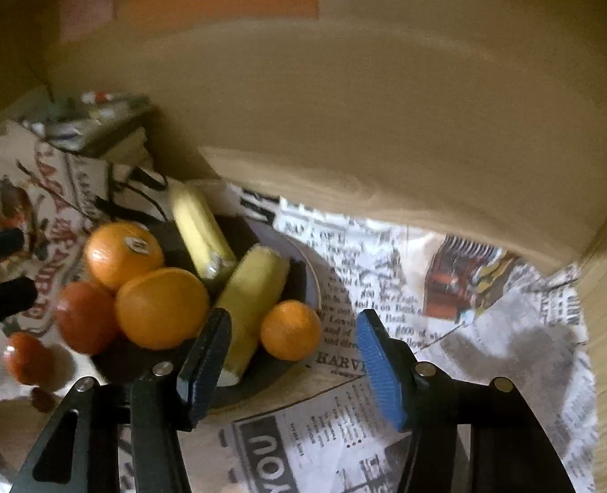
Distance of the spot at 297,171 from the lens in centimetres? 25.9 cm
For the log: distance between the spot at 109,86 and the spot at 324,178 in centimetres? 29.9 cm
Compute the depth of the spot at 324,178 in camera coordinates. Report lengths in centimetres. 25.5 cm
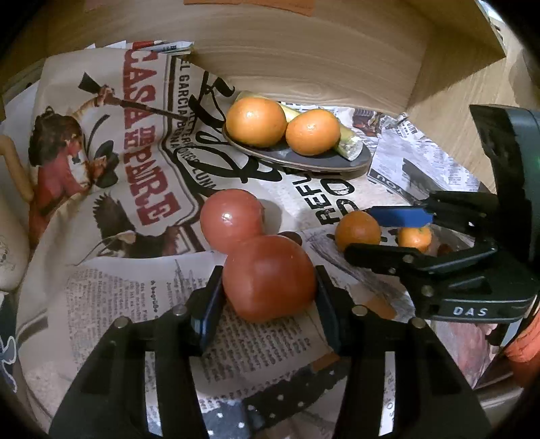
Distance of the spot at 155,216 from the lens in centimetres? 15.5 cm
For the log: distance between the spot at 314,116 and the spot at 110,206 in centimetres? 22.0 cm
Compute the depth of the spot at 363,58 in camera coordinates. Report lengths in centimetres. 29.1 cm
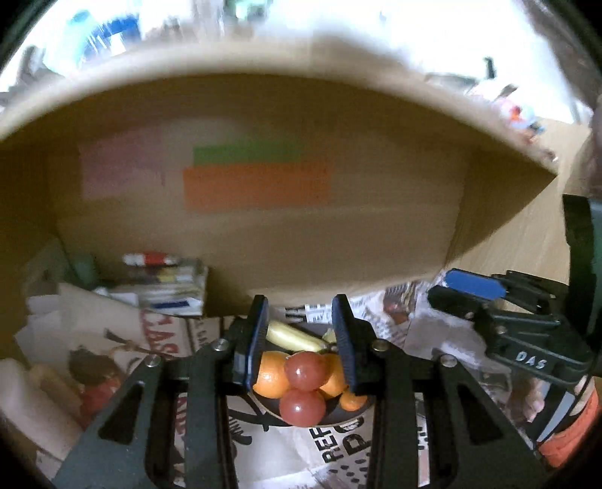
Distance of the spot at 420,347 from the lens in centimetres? 33.0 cm
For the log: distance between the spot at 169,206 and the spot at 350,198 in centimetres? 26.5 cm
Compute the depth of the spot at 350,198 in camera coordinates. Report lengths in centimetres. 34.7 cm
